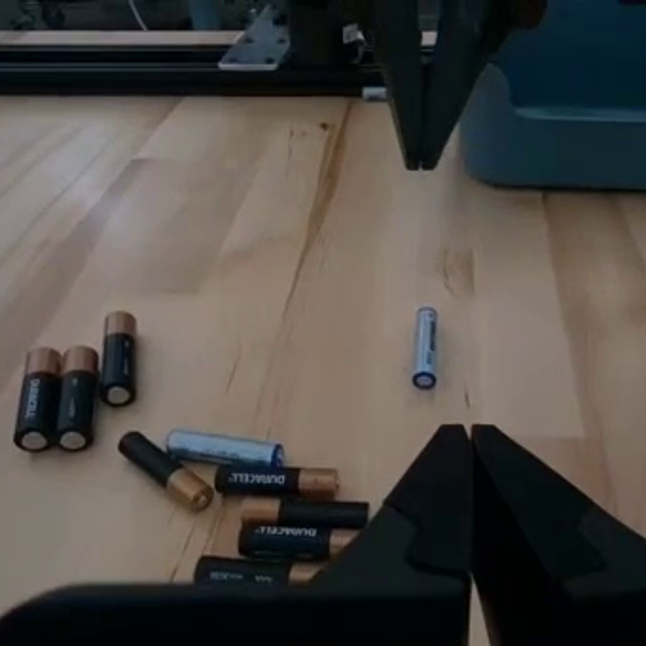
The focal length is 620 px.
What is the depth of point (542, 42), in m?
0.431
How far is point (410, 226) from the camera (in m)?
0.355
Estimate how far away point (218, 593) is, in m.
0.035
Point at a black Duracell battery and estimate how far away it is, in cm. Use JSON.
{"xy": [38, 385], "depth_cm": 24.1}
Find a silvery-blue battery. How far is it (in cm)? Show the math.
Position in the image: (190, 446)
Endpoints: (165, 443), (282, 454)
Apparent size = sqrt((282 - 165)^2 + (454 - 443)^2) = 118 px
True size ≈ 4.4 cm
Distance from the camera = focal length * true size / apparent size = 620 * 4.4 / 118 = 23.1 cm
